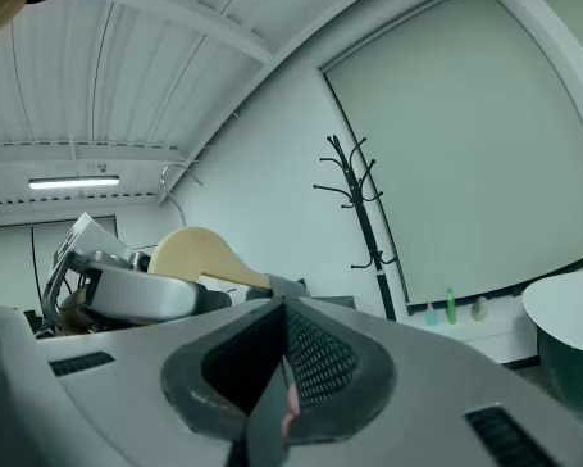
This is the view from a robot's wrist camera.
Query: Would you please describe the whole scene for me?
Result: The photo looks up into a room with pale walls and a ribbed ceiling that has a lit strip light. A dark coat rack stands near a large covered window, with a few small bottle-like items by the sill. In the foreground are grey and black gripper parts, with a tan paddle-shaped object and some grey equipment behind them.
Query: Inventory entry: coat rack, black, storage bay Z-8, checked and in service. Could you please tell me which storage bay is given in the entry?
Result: Bay Z-8
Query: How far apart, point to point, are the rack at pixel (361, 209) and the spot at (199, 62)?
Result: I'd say 1718 mm.
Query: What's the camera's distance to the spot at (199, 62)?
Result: Approximately 1123 mm.
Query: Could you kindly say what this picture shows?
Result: It shows a wide-angle view past a grey and black gripper into a pale room with a dark coat rack beside a large covered window.
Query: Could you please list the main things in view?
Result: Gripper, coat rack, tan paddle-shaped object, window blind, ceiling light, small bottles
